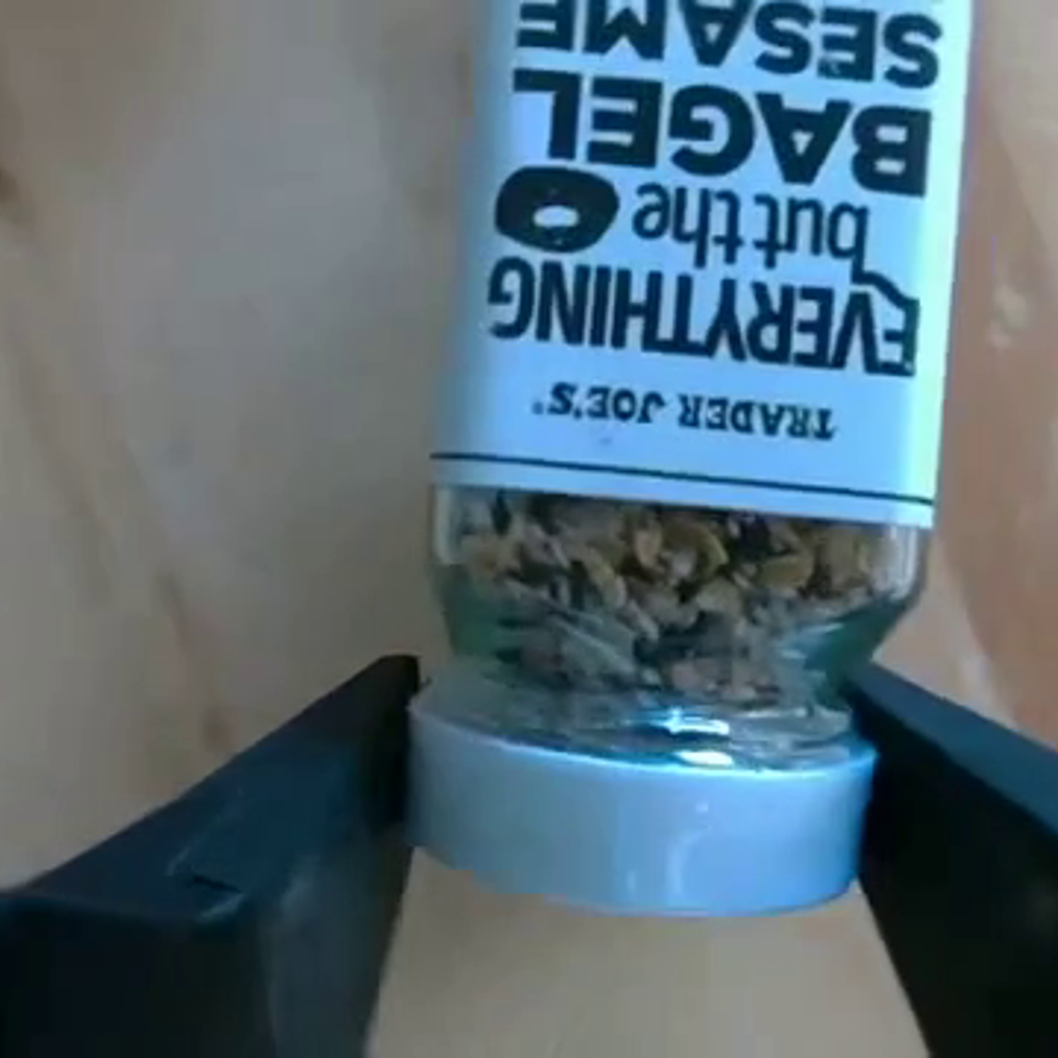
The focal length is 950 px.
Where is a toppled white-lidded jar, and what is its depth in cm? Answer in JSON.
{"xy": [686, 430], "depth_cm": 7.9}
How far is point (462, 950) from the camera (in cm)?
12.0
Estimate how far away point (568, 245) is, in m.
0.079
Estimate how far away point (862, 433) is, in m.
0.079
